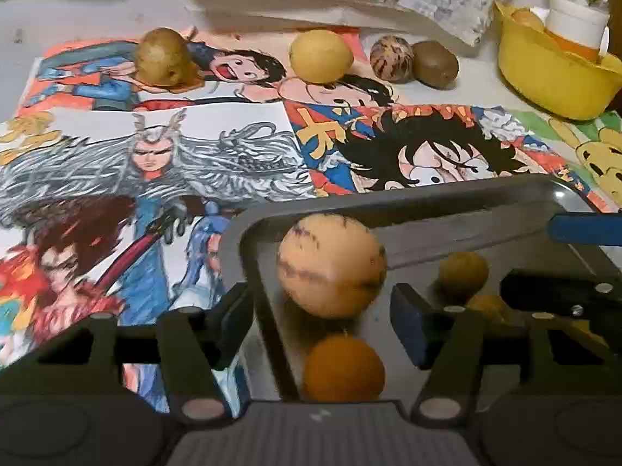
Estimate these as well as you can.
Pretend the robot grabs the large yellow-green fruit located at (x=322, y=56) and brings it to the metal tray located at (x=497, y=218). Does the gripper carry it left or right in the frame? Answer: right
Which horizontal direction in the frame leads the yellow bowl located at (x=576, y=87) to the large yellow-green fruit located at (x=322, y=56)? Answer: left
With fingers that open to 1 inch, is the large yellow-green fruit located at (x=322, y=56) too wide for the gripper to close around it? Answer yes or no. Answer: yes
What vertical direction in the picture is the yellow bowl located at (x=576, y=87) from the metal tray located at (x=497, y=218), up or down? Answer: up
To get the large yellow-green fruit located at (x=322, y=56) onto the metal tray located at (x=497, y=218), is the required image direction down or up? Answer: down
